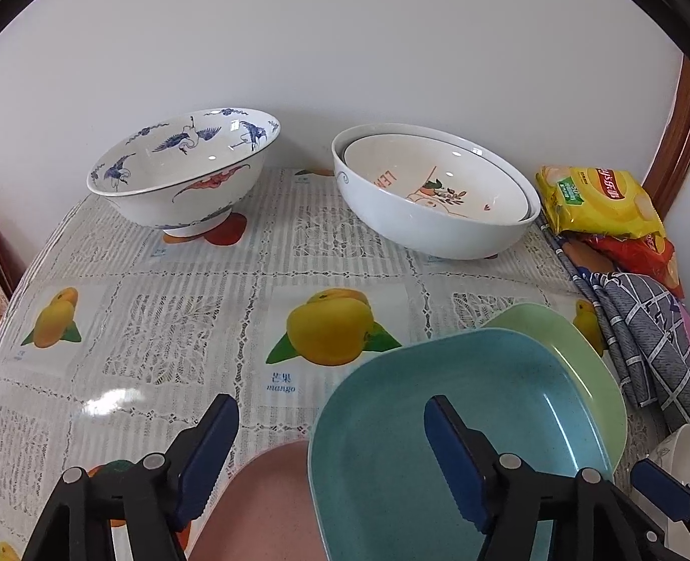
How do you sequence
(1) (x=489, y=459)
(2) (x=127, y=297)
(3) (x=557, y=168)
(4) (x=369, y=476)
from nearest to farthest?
(1) (x=489, y=459) < (4) (x=369, y=476) < (2) (x=127, y=297) < (3) (x=557, y=168)

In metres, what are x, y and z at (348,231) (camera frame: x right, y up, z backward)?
(0.003, 0.045, -0.279)

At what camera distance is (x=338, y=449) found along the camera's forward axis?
4.38 inches

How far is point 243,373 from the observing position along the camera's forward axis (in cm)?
17.3

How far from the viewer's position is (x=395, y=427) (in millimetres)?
127

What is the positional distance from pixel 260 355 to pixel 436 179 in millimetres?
270

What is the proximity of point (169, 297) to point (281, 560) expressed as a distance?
0.633 feet

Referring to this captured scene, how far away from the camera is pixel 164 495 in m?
0.054

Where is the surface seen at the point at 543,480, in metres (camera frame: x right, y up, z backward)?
(0.054, -0.050, -0.056)

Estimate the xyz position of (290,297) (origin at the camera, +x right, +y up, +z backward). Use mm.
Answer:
(-39, -12, -217)

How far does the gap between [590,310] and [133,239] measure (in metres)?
0.458

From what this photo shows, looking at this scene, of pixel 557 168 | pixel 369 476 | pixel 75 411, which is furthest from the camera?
pixel 557 168

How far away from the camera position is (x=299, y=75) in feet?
0.948

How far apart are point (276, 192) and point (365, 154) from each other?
0.334ft

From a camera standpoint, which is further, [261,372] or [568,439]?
[261,372]

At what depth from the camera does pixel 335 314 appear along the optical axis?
0.665 ft

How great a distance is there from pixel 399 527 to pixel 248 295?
17.7cm

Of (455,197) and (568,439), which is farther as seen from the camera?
(455,197)

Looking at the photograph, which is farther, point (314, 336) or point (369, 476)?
point (314, 336)

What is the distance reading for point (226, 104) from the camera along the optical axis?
11.78 inches

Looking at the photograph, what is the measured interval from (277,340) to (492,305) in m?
0.165

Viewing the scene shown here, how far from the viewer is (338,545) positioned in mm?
77

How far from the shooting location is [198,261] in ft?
0.775
